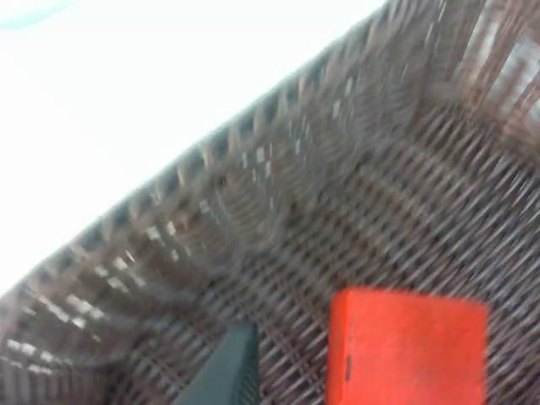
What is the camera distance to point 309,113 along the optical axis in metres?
0.21

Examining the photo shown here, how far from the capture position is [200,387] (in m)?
0.09

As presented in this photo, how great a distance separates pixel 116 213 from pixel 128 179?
0.047 ft

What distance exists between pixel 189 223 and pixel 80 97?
0.388 feet

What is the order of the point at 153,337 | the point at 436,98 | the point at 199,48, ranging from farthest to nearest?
the point at 199,48 → the point at 436,98 → the point at 153,337

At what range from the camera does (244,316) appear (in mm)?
238

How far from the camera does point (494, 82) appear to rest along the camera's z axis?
24.4 centimetres

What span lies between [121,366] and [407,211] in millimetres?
150

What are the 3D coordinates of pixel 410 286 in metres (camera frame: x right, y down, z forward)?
(0.063, 0.035, 0.240)

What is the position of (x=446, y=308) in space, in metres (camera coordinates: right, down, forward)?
(0.061, 0.034, 0.184)

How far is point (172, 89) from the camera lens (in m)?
0.28

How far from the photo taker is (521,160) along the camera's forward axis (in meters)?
0.25

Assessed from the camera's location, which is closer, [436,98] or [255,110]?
[255,110]

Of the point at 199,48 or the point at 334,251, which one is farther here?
the point at 199,48

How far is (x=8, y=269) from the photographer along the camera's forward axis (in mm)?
189

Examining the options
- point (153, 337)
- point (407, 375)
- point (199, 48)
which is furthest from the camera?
point (199, 48)

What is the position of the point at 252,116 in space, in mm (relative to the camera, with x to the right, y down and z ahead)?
(-8, -37, 198)

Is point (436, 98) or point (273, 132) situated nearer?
point (273, 132)

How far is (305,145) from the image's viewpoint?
0.22 metres

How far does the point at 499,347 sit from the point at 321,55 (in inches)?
5.94

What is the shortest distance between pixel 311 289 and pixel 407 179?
0.234 ft

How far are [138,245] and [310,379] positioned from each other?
0.10 m

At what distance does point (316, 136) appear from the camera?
22.4cm
